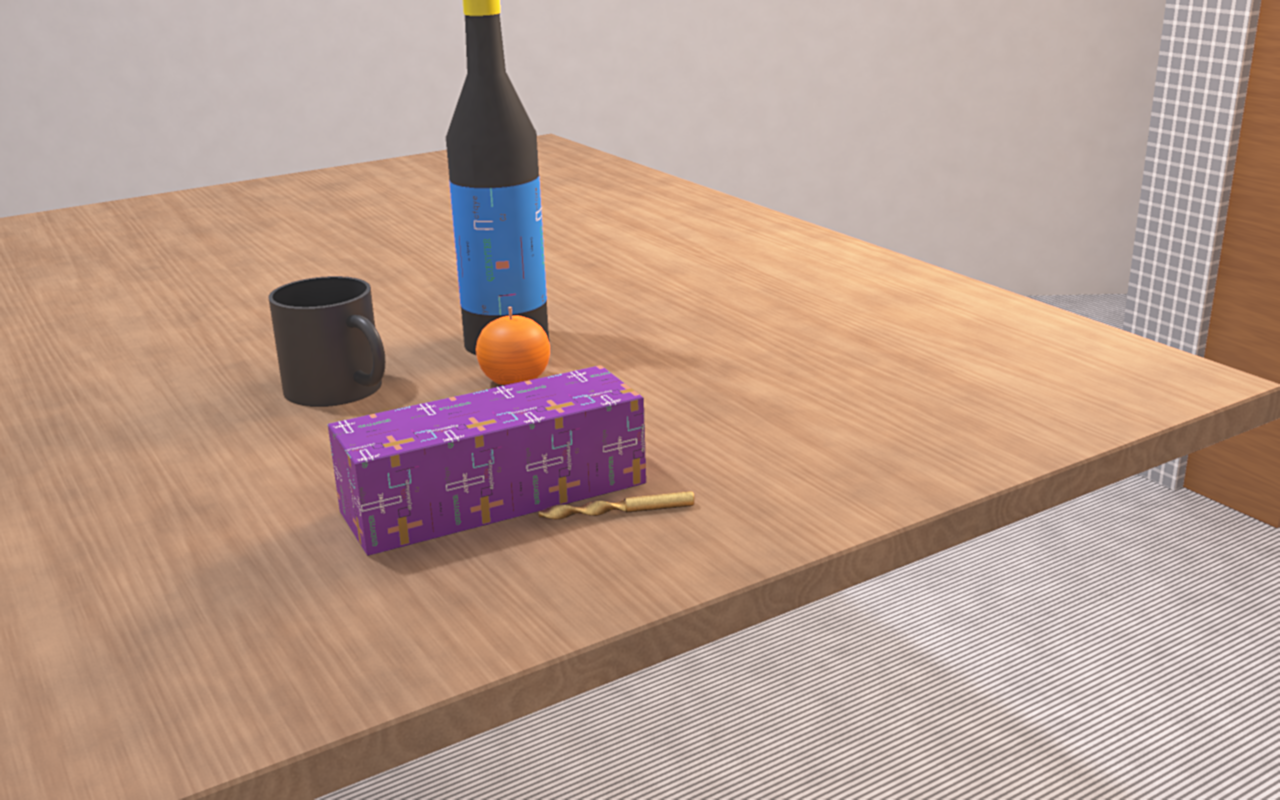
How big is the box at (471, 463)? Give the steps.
Actual size ≈ 20.6 cm
Edge pixels: (337, 492), (644, 426)
Apparent size = √((644 − 337)² + (492 − 426)²) = 314 px
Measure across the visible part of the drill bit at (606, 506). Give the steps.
Actual size ≈ 10.3 cm
Edge pixels: (538, 514), (693, 498)
Apparent size = √((693 − 538)² + (514 − 498)²) = 156 px
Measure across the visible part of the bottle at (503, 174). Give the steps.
Actual size ≈ 7.4 cm
Edge pixels: (449, 179), (538, 171)
Apparent size = √((538 − 449)² + (179 − 171)²) = 89 px
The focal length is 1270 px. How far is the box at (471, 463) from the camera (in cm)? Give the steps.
Distance = focal length × actual size / apparent size = 1270 × 20.6 / 314 = 83.3 cm
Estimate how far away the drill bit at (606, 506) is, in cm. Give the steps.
Distance = focal length × actual size / apparent size = 1270 × 10.3 / 156 = 83.9 cm
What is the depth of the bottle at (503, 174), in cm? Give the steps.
Distance = focal length × actual size / apparent size = 1270 × 7.4 / 89 = 105.6 cm
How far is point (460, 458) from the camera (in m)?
0.81
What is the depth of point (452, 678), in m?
0.68
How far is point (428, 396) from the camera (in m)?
1.03
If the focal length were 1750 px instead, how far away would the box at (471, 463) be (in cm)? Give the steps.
Distance = focal length × actual size / apparent size = 1750 × 20.6 / 314 = 114.8 cm
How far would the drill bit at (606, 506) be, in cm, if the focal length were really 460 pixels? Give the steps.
Distance = focal length × actual size / apparent size = 460 × 10.3 / 156 = 30.4 cm
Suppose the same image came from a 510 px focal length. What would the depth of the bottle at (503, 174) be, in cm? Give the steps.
Distance = focal length × actual size / apparent size = 510 × 7.4 / 89 = 42.4 cm
